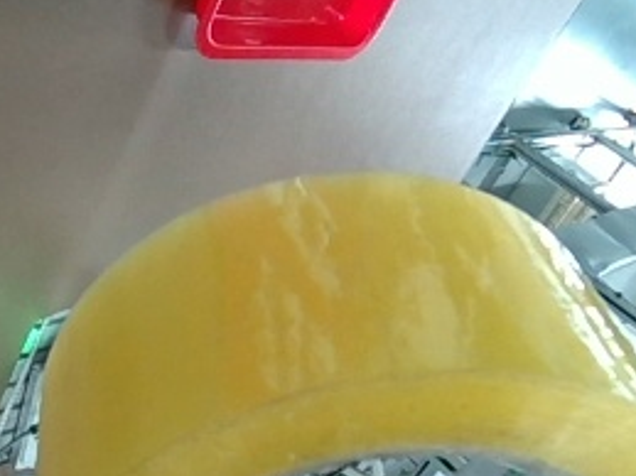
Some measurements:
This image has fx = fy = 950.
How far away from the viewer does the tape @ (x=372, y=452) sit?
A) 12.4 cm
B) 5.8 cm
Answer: A
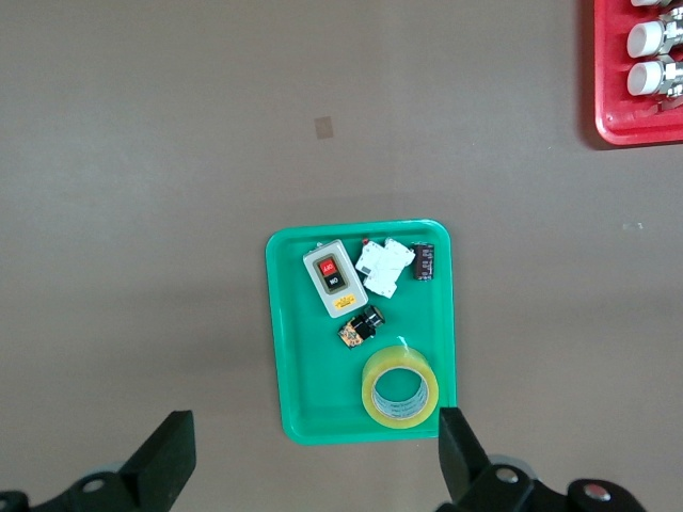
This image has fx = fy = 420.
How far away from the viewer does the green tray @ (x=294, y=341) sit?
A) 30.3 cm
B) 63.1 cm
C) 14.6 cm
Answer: B
